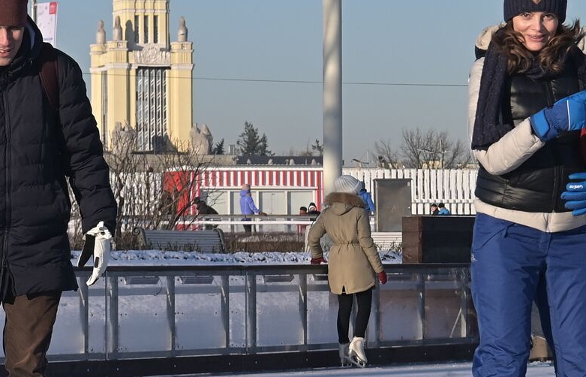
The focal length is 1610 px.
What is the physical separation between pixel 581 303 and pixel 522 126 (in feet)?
1.78

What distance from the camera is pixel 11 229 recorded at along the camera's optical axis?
476cm

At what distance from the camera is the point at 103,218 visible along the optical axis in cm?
488

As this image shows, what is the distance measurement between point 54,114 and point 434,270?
28.2 feet

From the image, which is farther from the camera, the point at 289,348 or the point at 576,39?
the point at 289,348

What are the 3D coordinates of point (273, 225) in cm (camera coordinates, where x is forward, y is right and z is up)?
(4389, -53, -102)

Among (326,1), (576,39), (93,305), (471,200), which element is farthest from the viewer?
(471,200)

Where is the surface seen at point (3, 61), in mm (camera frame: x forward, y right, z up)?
(4780, -861, 378)

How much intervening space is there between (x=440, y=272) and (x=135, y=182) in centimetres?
1699

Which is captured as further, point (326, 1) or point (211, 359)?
point (326, 1)

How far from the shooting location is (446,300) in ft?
43.6

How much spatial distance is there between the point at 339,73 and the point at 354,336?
10.3 metres

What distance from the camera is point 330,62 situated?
73.7 feet

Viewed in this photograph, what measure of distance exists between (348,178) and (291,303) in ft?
3.81

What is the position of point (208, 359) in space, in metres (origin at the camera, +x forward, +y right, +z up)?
(11.87, -0.62, -1.27)

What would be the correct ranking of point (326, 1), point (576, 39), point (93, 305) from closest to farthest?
1. point (576, 39)
2. point (93, 305)
3. point (326, 1)

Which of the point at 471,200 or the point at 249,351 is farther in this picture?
the point at 471,200

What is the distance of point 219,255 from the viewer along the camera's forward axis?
84.1ft

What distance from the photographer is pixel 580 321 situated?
4502mm

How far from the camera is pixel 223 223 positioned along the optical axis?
40954 millimetres

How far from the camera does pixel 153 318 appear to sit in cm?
1164

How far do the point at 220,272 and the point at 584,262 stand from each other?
7.64 m

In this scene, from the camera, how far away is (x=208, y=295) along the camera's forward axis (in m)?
12.0
